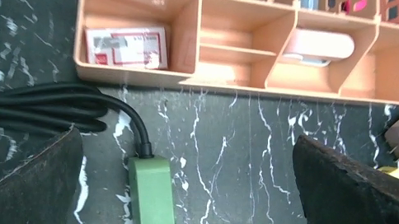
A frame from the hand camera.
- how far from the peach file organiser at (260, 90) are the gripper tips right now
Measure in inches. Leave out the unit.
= 7.2
